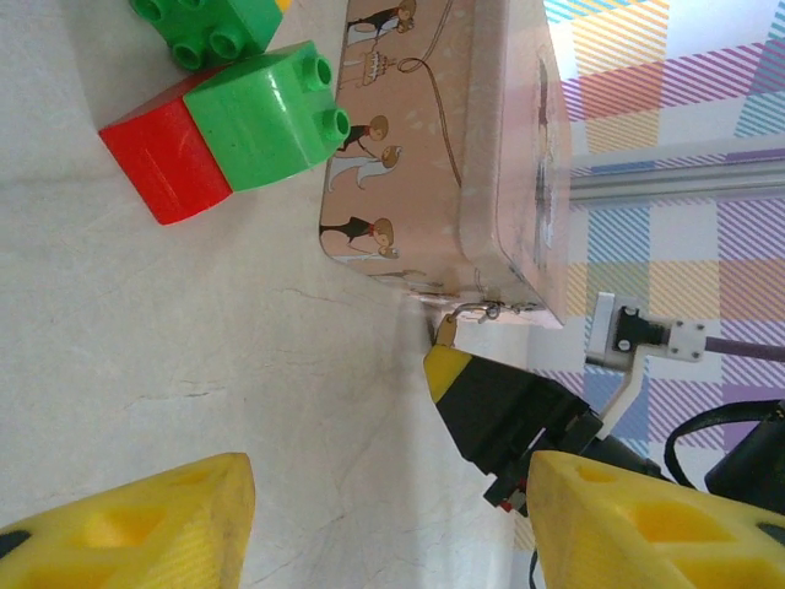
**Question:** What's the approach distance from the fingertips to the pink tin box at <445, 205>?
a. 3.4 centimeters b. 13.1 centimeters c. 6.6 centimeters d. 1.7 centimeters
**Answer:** b.

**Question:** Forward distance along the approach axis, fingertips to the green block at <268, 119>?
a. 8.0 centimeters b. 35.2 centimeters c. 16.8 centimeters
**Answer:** a.

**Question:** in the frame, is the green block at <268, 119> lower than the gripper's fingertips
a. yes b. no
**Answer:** b.

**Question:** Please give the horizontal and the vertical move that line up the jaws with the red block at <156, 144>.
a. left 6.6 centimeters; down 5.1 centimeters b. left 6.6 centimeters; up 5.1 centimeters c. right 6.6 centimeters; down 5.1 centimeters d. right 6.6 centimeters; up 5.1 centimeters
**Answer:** b.

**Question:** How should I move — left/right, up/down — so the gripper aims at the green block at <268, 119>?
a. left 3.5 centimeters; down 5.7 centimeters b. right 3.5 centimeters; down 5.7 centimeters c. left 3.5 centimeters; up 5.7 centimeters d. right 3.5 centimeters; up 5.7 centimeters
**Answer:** c.

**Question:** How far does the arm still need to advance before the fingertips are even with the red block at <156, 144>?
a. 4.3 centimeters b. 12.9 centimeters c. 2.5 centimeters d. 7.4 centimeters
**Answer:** d.

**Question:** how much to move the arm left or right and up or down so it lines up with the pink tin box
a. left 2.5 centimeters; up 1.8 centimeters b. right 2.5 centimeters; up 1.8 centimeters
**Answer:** b.

